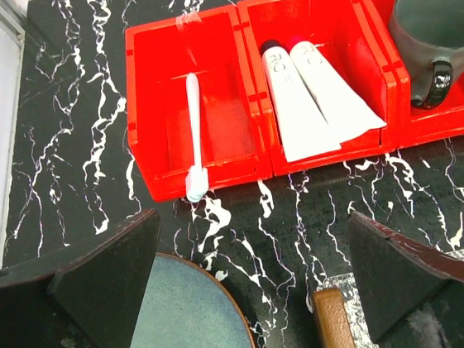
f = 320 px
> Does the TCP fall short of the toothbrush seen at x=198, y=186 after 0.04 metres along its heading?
Yes.
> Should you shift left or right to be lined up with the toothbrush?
I'd say left.
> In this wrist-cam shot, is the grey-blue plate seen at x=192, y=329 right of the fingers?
No.
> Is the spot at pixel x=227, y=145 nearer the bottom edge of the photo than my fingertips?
No.
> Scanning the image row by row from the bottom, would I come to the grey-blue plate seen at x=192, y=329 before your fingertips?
Yes.
